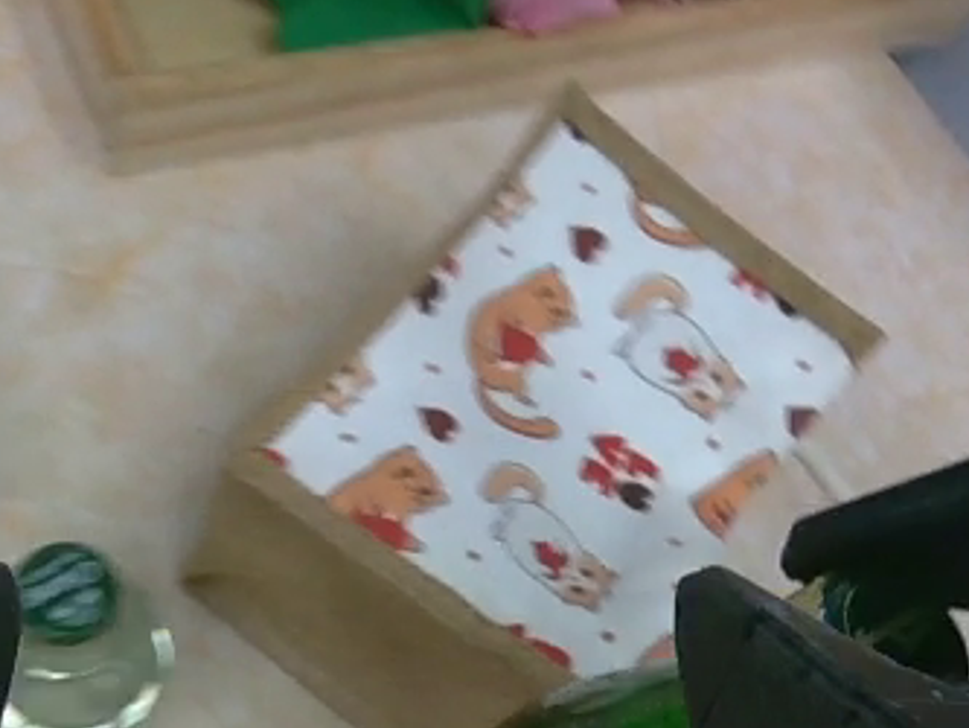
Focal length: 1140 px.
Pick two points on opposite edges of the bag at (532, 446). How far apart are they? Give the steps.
True size ≈ 24.5 cm
Endpoints: (326, 699), (724, 212)
Size in pixels = √((724 - 326)² + (699 - 212)²) = 629 px
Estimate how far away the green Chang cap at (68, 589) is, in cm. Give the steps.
True size ≈ 2.5 cm
Endpoints: (68, 543), (68, 645)
Size in pixels = 645 - 543 = 102 px
Depth = focal length × true size / size in pixels = 1140 × 2.5 / 102 = 27.9 cm
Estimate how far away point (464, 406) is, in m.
0.40
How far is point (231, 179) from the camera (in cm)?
56.0
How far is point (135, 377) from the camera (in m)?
0.50
